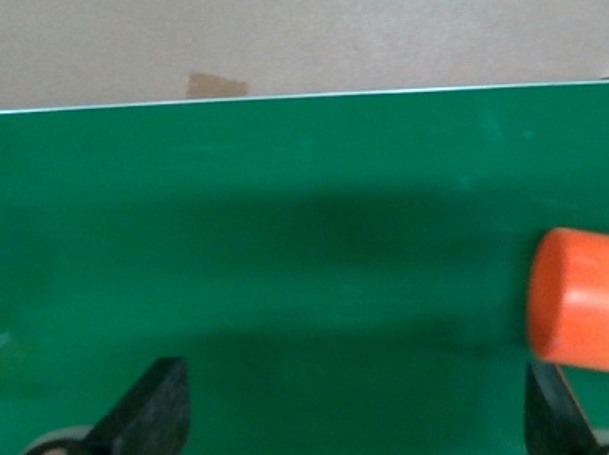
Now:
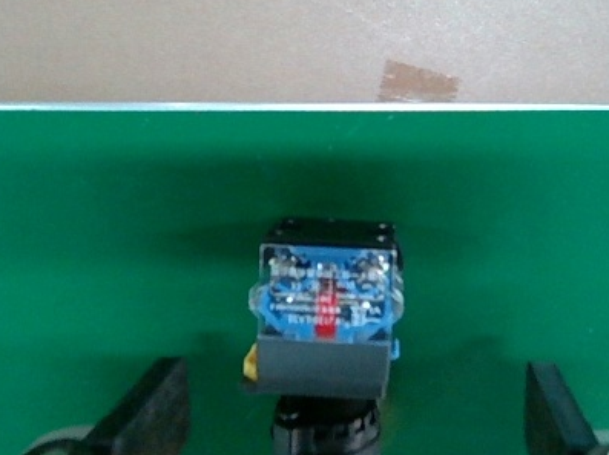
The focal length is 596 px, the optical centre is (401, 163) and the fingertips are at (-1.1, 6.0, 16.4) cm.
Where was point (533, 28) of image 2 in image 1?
[303, 39]
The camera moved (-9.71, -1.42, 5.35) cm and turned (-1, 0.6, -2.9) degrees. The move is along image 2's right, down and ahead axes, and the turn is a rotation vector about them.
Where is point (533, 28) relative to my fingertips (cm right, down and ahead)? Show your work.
Same point in image 1: (303, 39)
Lens distortion: small
Without the rotation = (303, 39) rotated by (1, -0.6, 2.9) degrees = (303, 23)
Disparity in x = 303 − 533 = -230 px
Pixels from centre = 303 − 401 = -98 px
Depth = (focal length × move right − pixels from centre × move ahead) ÷ disparity = (596 × (-9.71) − (-98) × 5.35) ÷ (-230) = (-5787.16 − (-524.3)) ÷ (-230) = -5262.86 ÷ (-230) = 22.9 cm
Right of the camera = (x − centre x) × depth ÷ focal length = (533 − 401) × 22.9 ÷ 596 = 5.1 cm
Down from the camera = (y − centre y) × depth ÷ focal length = (28 − 163) × 22.9 ÷ 596 = -5.2 cm
From the fingertips = (right, down, depth) − fingertips = (5.1, -5.2, 22.9) − (-1.1, 6.0, 16.4) = (6.2, -11.2, 6.5) cm
Would the fingertips close on that exact spot? no
